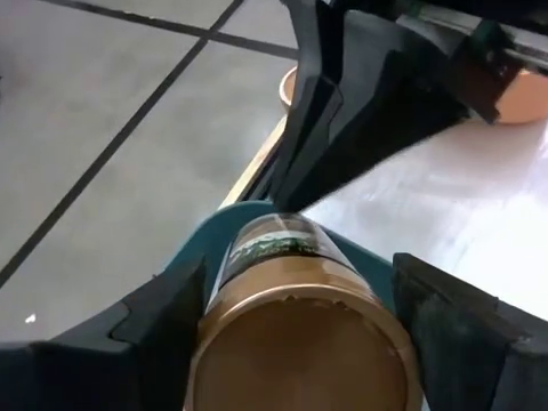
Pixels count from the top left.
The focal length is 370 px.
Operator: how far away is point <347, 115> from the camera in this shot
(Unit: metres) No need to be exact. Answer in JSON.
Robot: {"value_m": 0.12}
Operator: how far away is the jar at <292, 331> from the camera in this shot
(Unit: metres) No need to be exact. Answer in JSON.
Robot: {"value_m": 0.09}
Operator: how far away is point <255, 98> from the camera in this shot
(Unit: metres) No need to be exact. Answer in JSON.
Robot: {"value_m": 1.71}
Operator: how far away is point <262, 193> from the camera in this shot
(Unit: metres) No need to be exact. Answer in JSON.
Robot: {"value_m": 0.41}
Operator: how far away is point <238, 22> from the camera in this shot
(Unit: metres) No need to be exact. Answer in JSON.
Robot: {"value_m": 2.04}
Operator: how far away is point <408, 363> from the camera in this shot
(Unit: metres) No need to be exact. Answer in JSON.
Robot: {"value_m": 0.09}
